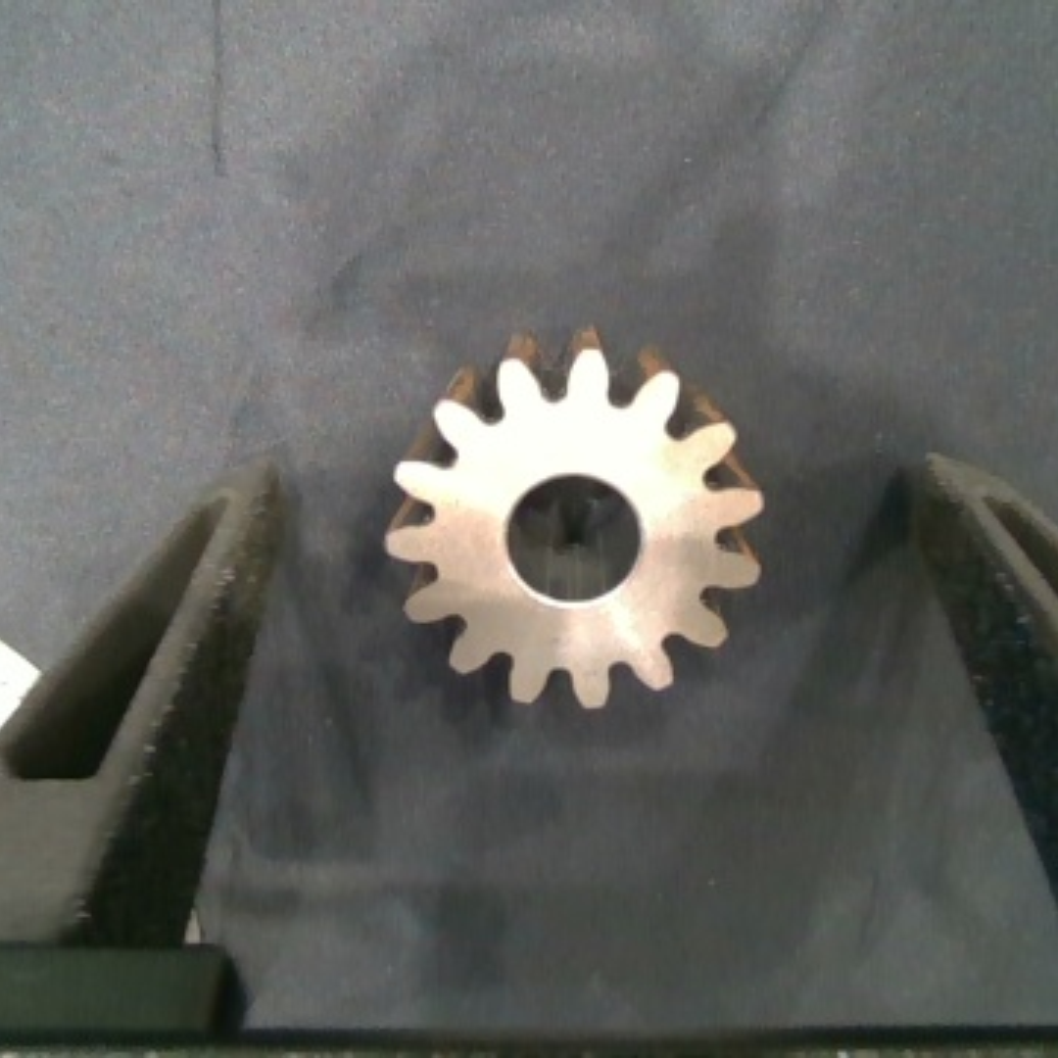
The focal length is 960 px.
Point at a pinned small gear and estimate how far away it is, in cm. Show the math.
Position in the image: (603, 586)
Opposite edges: (425, 429), (716, 612)
Span in pixels = sqrt((716 - 425)**2 + (612 - 429)**2) = 344 px
Physical span ~ 4.3 cm
Depth = focal length * physical span / span in pixels = 960 * 4.3 / 344 = 12.0 cm
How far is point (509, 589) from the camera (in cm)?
11.4
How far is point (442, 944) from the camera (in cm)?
15.4
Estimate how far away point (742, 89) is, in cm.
11.4
